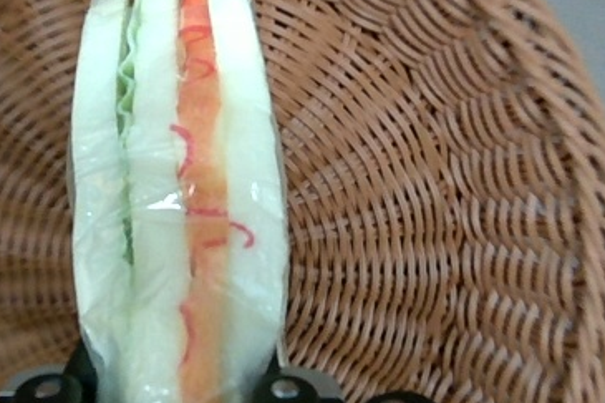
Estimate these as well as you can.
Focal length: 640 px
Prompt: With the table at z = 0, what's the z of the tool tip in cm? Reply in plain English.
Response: The drop is 9.4 cm.

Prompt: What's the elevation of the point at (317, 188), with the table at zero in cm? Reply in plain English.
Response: It's 1.8 cm up.

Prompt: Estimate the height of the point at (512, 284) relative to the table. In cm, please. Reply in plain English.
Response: It's 3.6 cm up.

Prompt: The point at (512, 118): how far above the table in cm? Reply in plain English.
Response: It's 4.4 cm up.

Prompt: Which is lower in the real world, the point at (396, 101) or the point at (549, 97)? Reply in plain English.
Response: It's the point at (396, 101).

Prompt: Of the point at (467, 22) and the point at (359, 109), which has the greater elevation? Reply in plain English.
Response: The point at (467, 22) is higher.

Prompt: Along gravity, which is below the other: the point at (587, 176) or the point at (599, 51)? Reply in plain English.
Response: The point at (599, 51) is lower.

